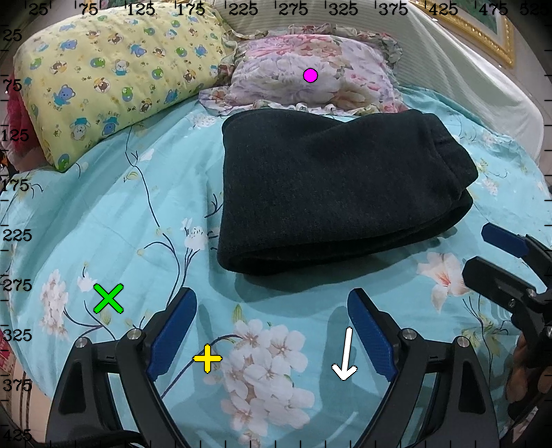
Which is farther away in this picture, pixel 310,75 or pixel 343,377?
pixel 310,75
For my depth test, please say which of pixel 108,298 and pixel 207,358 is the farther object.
pixel 108,298
